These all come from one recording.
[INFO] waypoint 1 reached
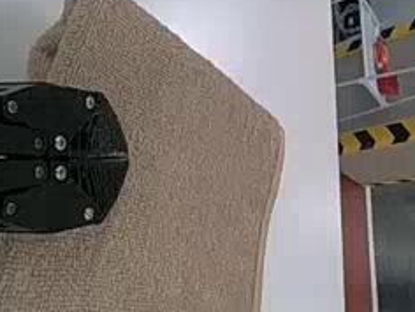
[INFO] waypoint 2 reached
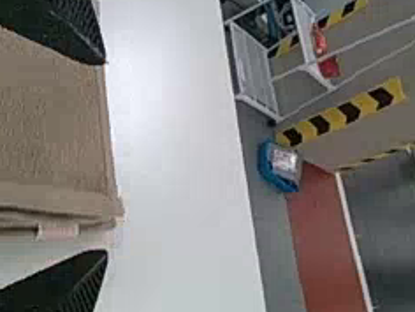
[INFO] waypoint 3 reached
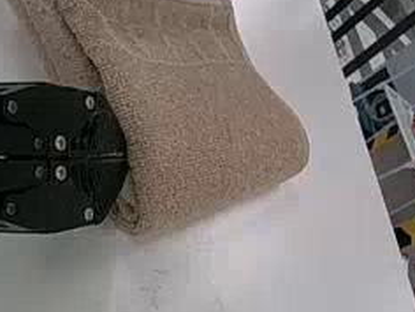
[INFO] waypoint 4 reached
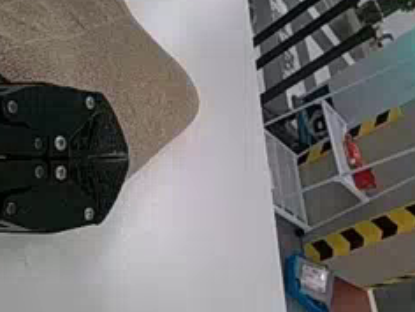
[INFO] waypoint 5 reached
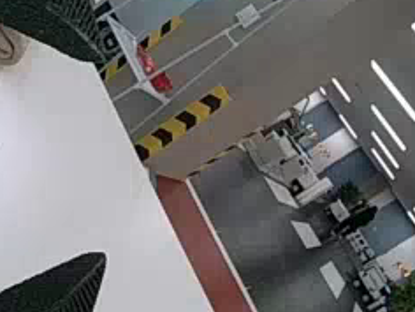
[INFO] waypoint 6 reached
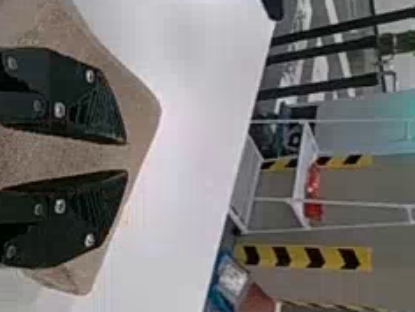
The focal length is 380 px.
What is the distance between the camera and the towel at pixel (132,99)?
0.34 metres
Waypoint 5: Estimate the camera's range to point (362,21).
2.31 metres
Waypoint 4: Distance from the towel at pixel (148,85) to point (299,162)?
2.25 metres
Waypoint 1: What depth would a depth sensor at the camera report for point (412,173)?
2.39 metres
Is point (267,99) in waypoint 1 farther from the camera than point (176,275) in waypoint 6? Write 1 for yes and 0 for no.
0
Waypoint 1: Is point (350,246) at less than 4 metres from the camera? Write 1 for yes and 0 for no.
1
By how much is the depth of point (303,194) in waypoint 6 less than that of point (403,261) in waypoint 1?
1.38 metres
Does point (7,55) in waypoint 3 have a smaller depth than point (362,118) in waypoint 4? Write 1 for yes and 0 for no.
1
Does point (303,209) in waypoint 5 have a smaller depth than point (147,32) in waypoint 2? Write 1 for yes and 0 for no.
0
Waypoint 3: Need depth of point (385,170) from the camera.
2.17 metres
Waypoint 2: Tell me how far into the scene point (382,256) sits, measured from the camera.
3.22 metres
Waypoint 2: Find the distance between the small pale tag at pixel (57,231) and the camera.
0.25 metres
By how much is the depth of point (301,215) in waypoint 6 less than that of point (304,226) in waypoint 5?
5.61 metres
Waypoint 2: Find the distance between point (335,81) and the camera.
2.10 metres
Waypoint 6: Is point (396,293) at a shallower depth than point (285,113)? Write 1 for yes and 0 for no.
1
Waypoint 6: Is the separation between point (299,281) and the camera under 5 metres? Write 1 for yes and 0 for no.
1
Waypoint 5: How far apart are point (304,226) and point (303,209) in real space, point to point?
1.39 metres
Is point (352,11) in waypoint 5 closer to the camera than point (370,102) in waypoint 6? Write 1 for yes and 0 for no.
1
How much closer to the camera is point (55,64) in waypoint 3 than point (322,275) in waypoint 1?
0.14 metres
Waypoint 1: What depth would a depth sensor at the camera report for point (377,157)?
2.19 metres
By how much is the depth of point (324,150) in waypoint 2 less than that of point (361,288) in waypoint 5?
6.07 metres
